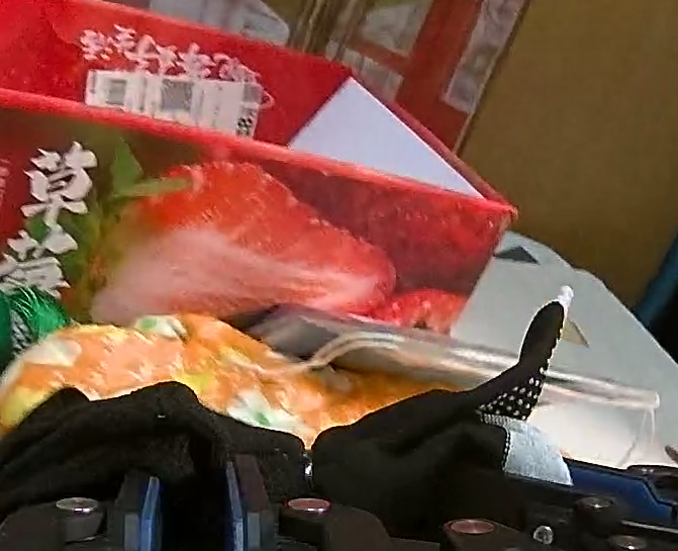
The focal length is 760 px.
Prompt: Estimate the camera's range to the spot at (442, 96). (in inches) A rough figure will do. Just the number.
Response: 33

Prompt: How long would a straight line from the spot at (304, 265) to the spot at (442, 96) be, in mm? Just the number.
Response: 513

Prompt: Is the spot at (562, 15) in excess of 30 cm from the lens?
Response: yes

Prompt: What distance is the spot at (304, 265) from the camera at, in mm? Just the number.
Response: 377

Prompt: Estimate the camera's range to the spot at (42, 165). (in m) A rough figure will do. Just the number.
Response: 0.29

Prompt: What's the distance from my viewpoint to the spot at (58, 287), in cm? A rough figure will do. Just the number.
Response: 33

